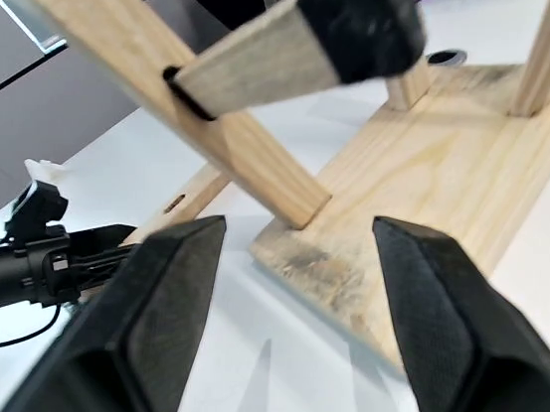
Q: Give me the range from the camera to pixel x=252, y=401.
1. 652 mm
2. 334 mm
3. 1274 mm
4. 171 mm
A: 4. 171 mm
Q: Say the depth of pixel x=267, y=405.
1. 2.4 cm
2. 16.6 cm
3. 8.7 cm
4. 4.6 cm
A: 2. 16.6 cm
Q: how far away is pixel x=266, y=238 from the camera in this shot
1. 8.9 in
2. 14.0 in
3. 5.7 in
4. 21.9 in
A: 1. 8.9 in
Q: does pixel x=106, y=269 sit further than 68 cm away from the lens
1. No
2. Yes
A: 1. No
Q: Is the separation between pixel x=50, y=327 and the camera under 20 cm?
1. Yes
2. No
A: 2. No
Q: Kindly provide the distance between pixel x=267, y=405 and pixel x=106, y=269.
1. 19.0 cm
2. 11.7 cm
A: 1. 19.0 cm
